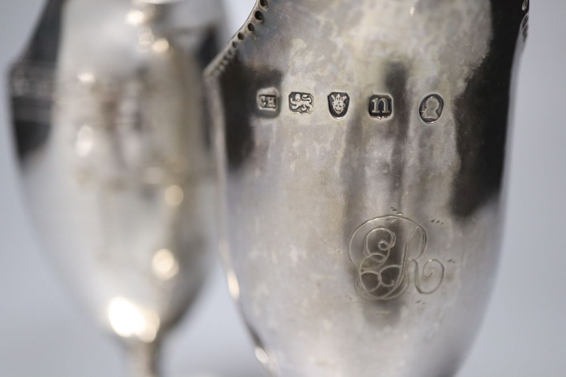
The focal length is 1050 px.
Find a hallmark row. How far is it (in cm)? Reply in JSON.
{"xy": [342, 104], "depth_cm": 15.4}
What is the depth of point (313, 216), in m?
0.159
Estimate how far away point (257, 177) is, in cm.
16.5
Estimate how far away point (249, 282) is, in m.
0.173
